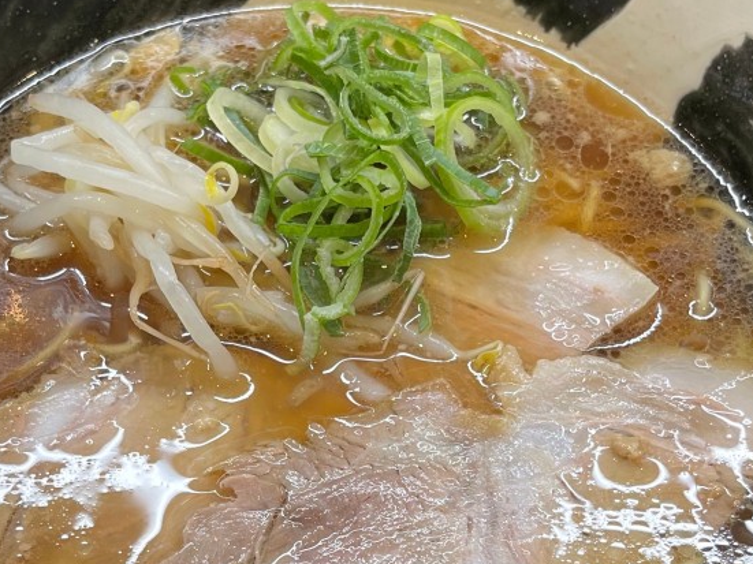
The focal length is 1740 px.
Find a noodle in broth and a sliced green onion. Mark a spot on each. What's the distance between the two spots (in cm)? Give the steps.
Noodle in broth: pixel (152, 473), depth ≈ 27.4 cm
Sliced green onion: pixel (364, 150), depth ≈ 28.2 cm
Offset in the image plane ≈ 6.2 cm
Depth offset = 28.2 - 27.4 = 0.8 cm
Straight-line distance = √(offset in the image plane² + depth offset²) = √(6.2² + 0.8²) = 6.3 cm
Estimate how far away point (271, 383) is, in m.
0.283
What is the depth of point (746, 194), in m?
0.296
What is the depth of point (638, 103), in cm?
30.8
